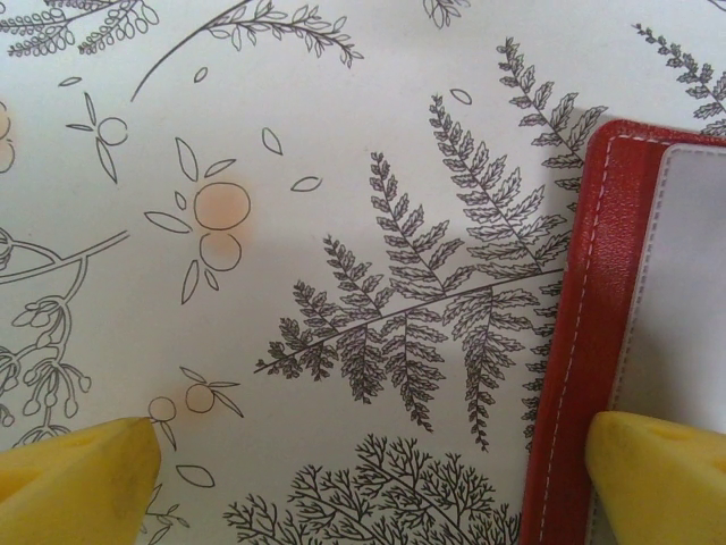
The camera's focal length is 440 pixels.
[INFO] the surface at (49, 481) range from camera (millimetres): 65
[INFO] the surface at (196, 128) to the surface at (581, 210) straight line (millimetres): 86
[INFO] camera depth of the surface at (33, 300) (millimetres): 100
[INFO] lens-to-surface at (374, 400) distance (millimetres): 98
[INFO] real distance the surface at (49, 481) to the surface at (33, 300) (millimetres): 52
